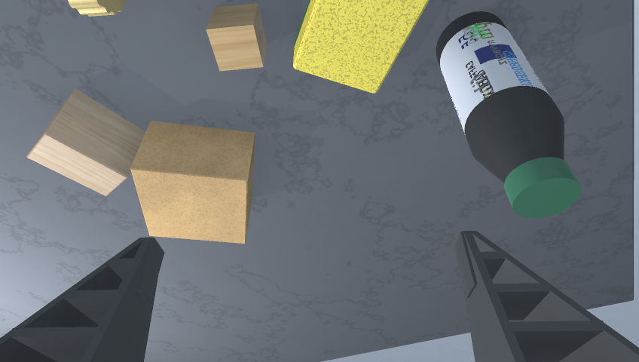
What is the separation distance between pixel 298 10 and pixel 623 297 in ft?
2.03

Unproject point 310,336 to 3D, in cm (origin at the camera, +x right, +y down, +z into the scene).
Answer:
(-1.6, 26.8, 68.7)

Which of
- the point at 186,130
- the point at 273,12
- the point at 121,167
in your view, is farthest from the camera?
the point at 186,130

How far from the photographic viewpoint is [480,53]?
9.21 inches

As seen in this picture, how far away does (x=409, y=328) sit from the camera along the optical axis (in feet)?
2.17

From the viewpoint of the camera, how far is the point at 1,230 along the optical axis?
448mm

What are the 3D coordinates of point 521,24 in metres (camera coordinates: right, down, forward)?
(0.136, -0.106, 0.270)

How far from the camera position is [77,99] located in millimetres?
303

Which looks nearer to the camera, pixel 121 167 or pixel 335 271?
pixel 121 167

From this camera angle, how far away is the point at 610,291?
0.56m

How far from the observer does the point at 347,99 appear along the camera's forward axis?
0.32m

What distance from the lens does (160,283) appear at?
21.39 inches

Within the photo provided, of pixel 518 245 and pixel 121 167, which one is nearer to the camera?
pixel 121 167

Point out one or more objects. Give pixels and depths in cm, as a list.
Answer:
- box (195,182): 30.5 cm
- cube (237,37): 24.5 cm
- bottle (507,115): 20.0 cm
- sponge (354,39): 24.4 cm
- block (88,144): 29.3 cm

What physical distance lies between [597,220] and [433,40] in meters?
0.31

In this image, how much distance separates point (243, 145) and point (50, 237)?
11.61 inches

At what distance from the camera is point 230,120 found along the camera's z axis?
1.086ft

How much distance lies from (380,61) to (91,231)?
1.240 ft
